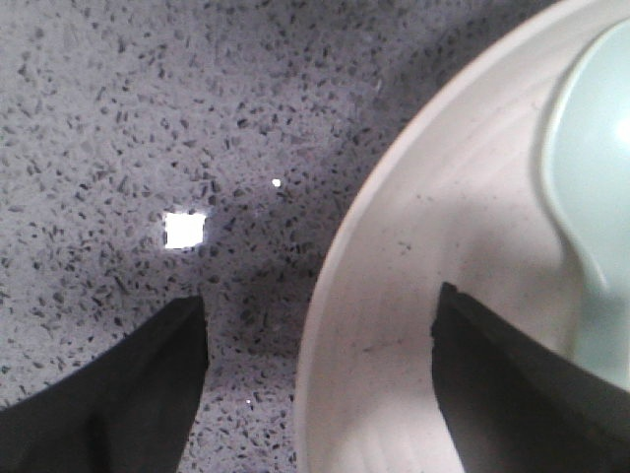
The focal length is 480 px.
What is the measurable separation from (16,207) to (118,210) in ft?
0.090

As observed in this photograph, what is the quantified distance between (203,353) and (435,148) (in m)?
0.073

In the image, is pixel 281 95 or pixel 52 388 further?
pixel 281 95

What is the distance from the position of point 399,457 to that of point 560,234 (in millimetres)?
74

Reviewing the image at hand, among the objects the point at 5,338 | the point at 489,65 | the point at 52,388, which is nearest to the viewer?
the point at 52,388

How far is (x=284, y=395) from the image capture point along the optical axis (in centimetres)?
13.6

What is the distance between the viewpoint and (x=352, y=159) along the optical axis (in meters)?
0.126

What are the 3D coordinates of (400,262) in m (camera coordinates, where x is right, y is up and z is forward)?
(0.023, -0.013, 0.129)

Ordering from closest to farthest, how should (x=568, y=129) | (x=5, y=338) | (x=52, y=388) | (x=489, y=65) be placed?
1. (x=52, y=388)
2. (x=489, y=65)
3. (x=568, y=129)
4. (x=5, y=338)

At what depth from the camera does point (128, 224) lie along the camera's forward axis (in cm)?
13.0

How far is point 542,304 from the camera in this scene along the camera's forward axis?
130 millimetres

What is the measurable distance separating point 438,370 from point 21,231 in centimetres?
11.4

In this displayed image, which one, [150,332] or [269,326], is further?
[269,326]

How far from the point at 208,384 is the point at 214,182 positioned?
2.24 inches

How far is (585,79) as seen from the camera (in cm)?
11.0

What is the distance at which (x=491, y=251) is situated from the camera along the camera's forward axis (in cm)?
12.8

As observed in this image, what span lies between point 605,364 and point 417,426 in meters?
0.052

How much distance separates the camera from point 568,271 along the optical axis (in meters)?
0.128

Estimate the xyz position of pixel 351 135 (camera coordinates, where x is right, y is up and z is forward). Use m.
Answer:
(0.009, 0.020, 0.125)

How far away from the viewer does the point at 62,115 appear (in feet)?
0.412

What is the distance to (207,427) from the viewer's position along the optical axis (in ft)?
0.454

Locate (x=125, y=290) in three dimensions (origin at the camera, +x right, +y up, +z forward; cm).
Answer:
(-5.2, -2.1, 13.3)

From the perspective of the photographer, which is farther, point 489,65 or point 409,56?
point 409,56
